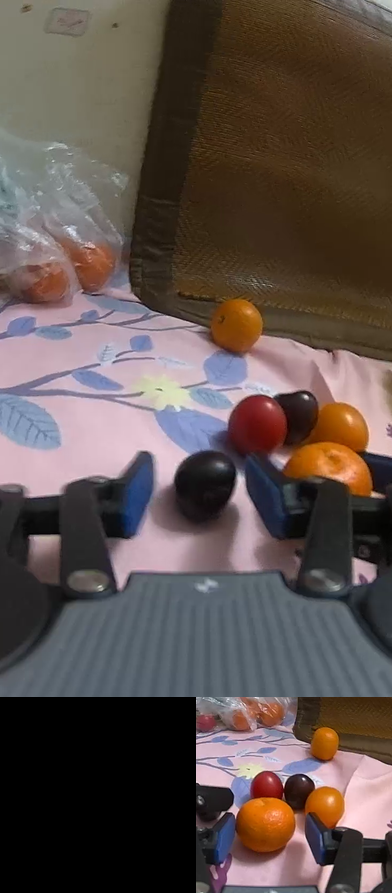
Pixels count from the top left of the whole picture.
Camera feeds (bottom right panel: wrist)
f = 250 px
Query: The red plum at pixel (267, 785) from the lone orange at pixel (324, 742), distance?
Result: Approximately 9.7 cm
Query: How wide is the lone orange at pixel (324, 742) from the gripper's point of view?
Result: Approximately 3.1 cm
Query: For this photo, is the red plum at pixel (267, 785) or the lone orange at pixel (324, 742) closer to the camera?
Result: The red plum
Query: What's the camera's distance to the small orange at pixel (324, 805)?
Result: Approximately 17.0 cm
